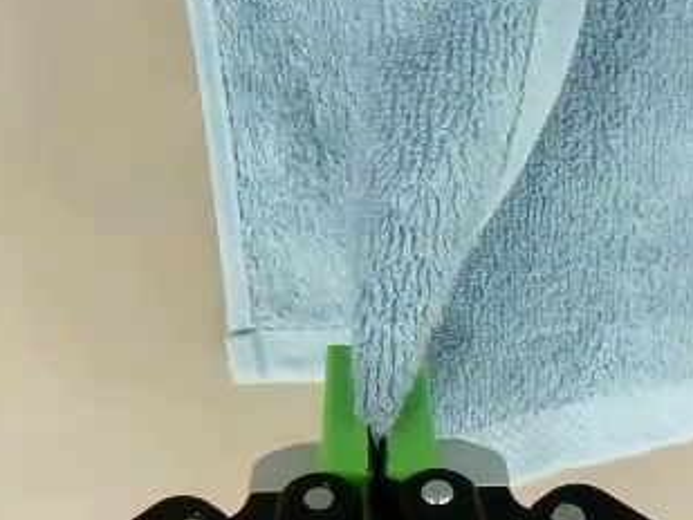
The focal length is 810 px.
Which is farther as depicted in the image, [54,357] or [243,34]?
[54,357]

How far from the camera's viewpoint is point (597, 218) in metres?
0.211

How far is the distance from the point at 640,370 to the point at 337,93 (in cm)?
11.9

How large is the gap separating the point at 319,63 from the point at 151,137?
0.050 m

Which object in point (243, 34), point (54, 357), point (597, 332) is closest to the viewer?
point (243, 34)

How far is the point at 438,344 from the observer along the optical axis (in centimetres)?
22.9

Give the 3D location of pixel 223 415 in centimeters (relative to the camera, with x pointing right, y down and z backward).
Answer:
(-3.9, 5.0, -25.4)

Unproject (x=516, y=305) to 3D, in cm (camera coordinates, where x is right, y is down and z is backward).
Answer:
(4.7, 1.3, -22.2)

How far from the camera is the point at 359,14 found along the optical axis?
19.4 centimetres

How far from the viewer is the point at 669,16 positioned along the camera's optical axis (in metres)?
0.188

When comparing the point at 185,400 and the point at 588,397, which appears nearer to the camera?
the point at 588,397

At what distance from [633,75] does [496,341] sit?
8.2 centimetres

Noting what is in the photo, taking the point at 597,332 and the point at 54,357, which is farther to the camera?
the point at 54,357

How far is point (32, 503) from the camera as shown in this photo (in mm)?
280

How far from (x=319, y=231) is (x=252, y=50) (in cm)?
5.3

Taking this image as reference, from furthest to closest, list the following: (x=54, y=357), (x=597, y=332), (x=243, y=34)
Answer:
(x=54, y=357), (x=597, y=332), (x=243, y=34)

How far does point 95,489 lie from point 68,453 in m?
0.017

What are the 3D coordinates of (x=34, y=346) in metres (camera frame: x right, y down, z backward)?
(-0.099, 0.029, -0.247)

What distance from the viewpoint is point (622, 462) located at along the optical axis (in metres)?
0.249

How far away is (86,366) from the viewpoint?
249 mm

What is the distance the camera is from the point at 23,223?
0.228 metres

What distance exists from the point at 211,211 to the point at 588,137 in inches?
4.05

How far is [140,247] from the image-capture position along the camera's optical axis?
22.9 cm
